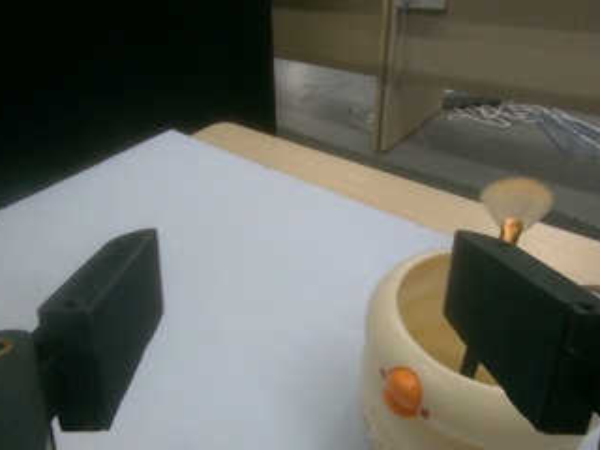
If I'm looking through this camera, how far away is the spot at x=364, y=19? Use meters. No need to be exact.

around 1.6 metres

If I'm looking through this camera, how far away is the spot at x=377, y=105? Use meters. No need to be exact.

around 1.7 metres

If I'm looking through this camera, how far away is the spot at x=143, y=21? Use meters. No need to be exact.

around 0.9 metres

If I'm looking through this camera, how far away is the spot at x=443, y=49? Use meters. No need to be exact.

around 1.5 metres

